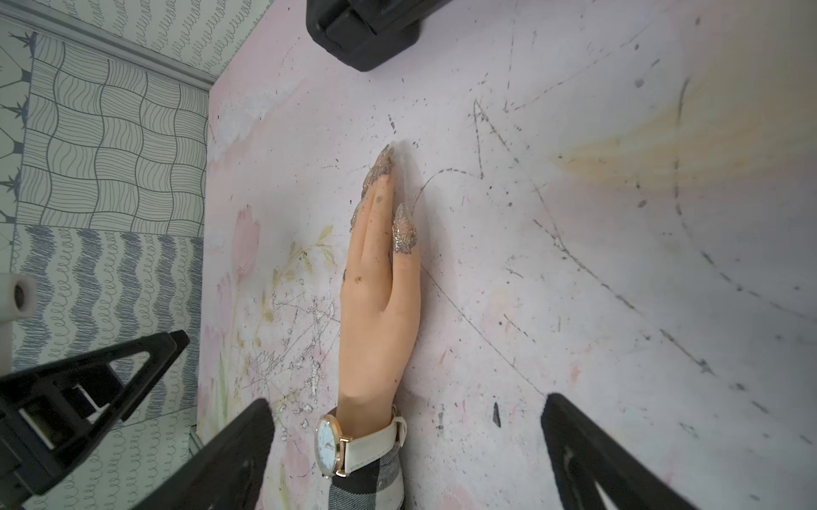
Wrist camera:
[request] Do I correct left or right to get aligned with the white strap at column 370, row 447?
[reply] Left.
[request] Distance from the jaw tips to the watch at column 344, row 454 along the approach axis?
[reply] The watch at column 344, row 454 is 4.1 centimeters ahead.
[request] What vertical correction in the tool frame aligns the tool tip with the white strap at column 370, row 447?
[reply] It's 9.7 centimeters down in the gripper's frame.
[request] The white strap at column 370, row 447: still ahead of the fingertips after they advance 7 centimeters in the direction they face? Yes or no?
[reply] no
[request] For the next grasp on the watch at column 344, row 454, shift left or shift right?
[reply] Left, as far as I can tell.
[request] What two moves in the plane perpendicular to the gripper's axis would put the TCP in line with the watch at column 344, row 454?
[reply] Move the gripper 3.7 centimeters left and 9.3 centimeters down.
